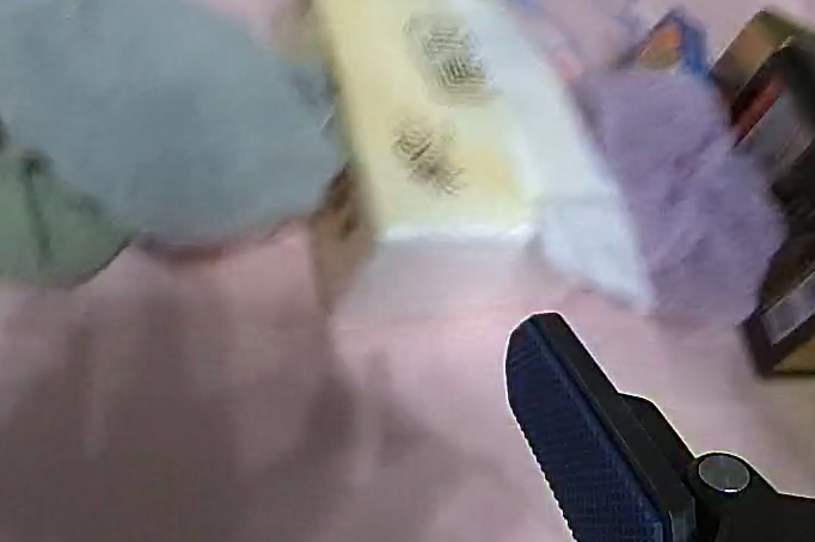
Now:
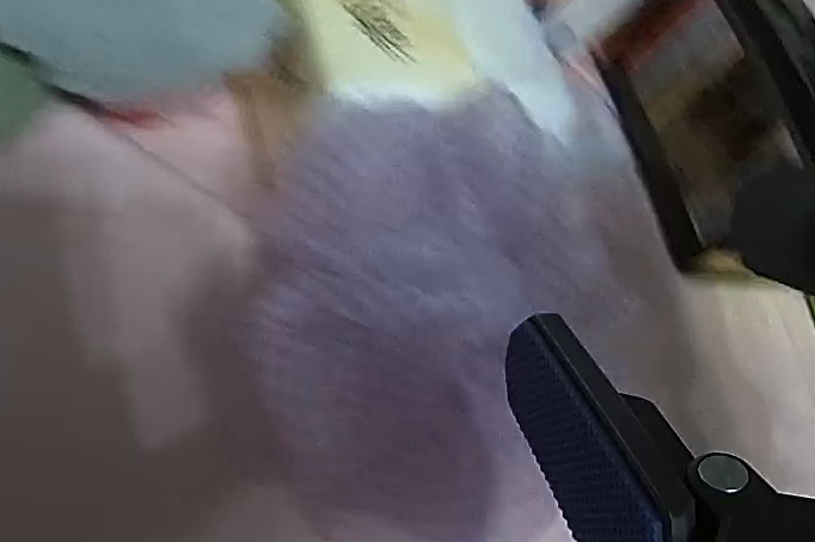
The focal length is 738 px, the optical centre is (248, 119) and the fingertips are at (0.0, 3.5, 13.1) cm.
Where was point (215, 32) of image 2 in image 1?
[274, 177]
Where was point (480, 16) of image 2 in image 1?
[538, 142]
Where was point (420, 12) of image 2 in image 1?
[473, 146]
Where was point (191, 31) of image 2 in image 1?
[251, 177]
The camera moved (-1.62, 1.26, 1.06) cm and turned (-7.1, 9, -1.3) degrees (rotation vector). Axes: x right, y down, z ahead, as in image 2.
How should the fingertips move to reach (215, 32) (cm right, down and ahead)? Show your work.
Match in image 1: (274, 177)
Lens distortion: small
With the camera's turn undone = (274, 177) rotated by (7.1, -9, 1.3) degrees = (157, 85)
Shift in x = 157 - 215 = -58 px
Pixels from centre = 157 - 248 = -91 px
Depth = (focal length * move right - pixels from centre * move ahead) / shift = (738 * (-1.62) - (-91) * 1.06) / (-58) = (-1195.56 - (-96.46)) / (-58) = -1099.1 / (-58) = 18.9 cm
Right of the camera = (x - centre x) * depth / focal length = (215 - 248) * 18.9 / 738 = -0.8 cm
Down from the camera = (y - centre y) * depth / focal length = (32 - 119) * 18.9 / 738 = -2.2 cm
Offset = (right, down, depth) - fingertips = (-0.8, -2.2, 18.9) - (0.0, 3.5, 13.1) = (-0.8, -5.7, 5.8) cm
Is that point where the fingertips would close? no
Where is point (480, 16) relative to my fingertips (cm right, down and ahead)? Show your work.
Match in image 1: (538, 142)
Lens distortion: too large to triangulate
Depth by eye ~ 21.6 cm
Right of the camera ~ 7.1 cm
Down from the camera ~ -3.2 cm
Offset = (right, down, depth) - fingertips = (7.1, -3.2, 21.6) - (0.0, 3.5, 13.1) = (7.1, -6.7, 8.5) cm
Is that point where the fingertips would close? no
